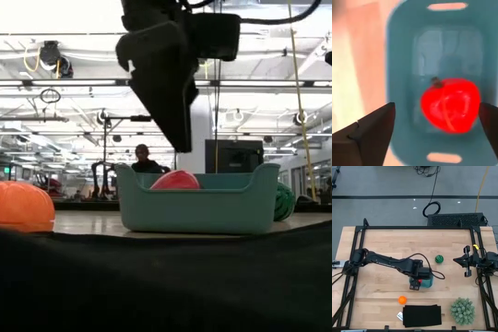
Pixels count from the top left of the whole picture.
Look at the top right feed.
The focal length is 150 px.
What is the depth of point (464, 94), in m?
0.130
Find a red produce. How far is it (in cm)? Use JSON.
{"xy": [451, 105], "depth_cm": 13.2}
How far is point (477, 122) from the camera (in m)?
0.165
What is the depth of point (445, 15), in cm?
16.6
